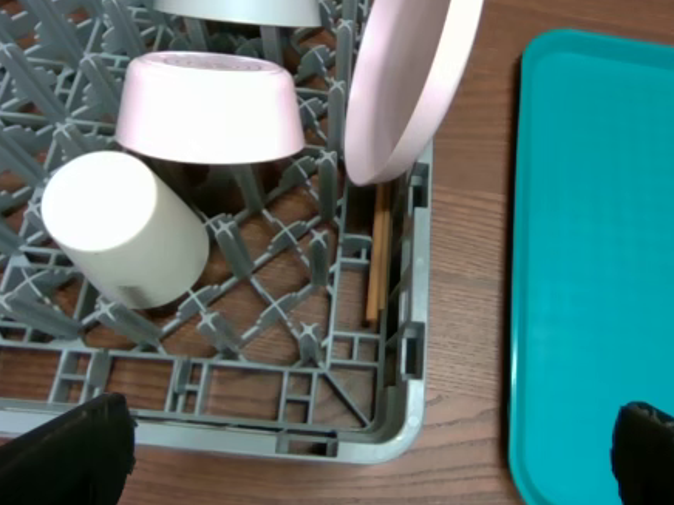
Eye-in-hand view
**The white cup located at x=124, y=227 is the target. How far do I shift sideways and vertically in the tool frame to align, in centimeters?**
Shift 12.6 centimetres to the left and 3.1 centimetres down.

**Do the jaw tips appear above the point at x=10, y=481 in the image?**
Yes.

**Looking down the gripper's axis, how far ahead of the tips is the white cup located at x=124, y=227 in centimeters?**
The white cup located at x=124, y=227: 15.8 centimetres.

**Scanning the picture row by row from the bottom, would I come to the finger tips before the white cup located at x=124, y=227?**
Yes.

